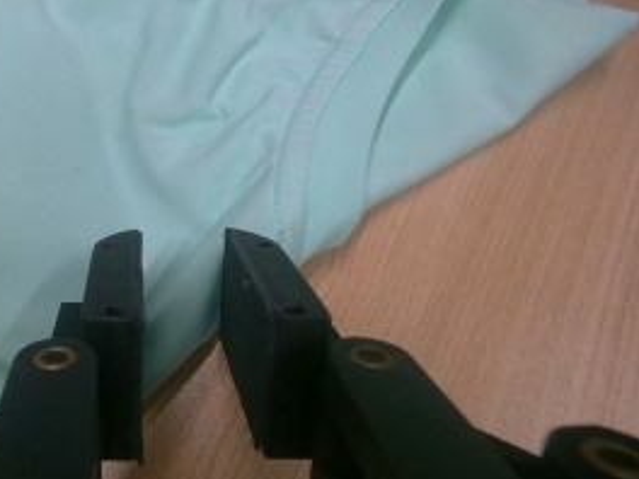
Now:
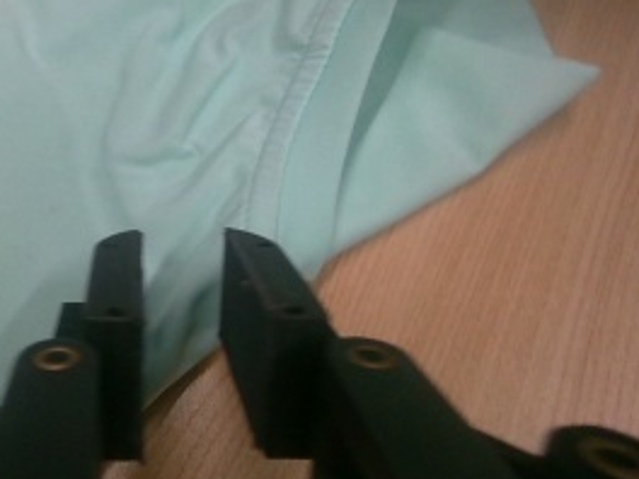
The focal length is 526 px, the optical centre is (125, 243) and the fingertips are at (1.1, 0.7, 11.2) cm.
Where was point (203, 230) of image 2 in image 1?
[230, 193]
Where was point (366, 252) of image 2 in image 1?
[396, 209]
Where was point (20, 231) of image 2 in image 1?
[42, 194]
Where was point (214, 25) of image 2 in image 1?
out of view
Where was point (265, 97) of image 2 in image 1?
[299, 60]
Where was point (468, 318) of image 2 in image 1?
[502, 272]
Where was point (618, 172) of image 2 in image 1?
out of view
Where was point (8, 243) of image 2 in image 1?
[30, 206]
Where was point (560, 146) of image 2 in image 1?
[597, 97]
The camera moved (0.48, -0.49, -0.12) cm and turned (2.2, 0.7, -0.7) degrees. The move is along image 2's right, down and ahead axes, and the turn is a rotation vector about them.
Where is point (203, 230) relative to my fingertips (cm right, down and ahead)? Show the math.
In image 1: (230, 193)
Lens distortion: small
Corrected for the turn = (230, 193) rotated by (-2.2, -0.7, 0.7) degrees = (224, 215)
Shift in x = 224 - 203 = 21 px
Pixels from centre = 224 - 125 = 99 px
Depth = (focal length · move right - pixels from centre · move ahead) / shift = (526 · 0.48 - 99 · (-0.12)) / 21 = (252.48 - (-11.88)) / 21 = 264.36 / 21 = 12.6 cm
Right of the camera = (x - centre x) · depth / focal length = (203 - 125) · 12.6 / 526 = 1.9 cm
Down from the camera = (y - centre y) · depth / focal length = (230 - 243) · 12.6 / 526 = -0.3 cm
From the fingertips = (right, down, depth) - fingertips = (1.9, -0.3, 12.6) - (1.1, 0.7, 11.2) = (0.8, -1.0, 1.4) cm
Is that point where the fingertips would close? no
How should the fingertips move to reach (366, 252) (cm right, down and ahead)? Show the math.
In image 1: (396, 209)
Lens distortion: small
Corrected for the turn = (396, 209) rotated by (-2.2, -0.7, 0.7) degrees = (388, 233)
Shift in x = 388 - 366 = 22 px
Pixels from centre = 388 - 125 = 263 px
Depth = (focal length · move right - pixels from centre · move ahead) / shift = (526 · 0.48 - 263 · (-0.12)) / 22 = (252.48 - (-31.56)) / 22 = 284.04 / 22 = 12.9 cm
Right of the camera = (x - centre x) · depth / focal length = (366 - 125) · 12.9 / 526 = 5.9 cm
Down from the camera = (y - centre y) · depth / focal length = (252 - 243) · 12.9 / 526 = 0.2 cm
From the fingertips = (right, down, depth) - fingertips = (5.9, 0.2, 12.9) - (1.1, 0.7, 11.2) = (4.8, -0.5, 1.7) cm
Is that point where the fingertips would close? no
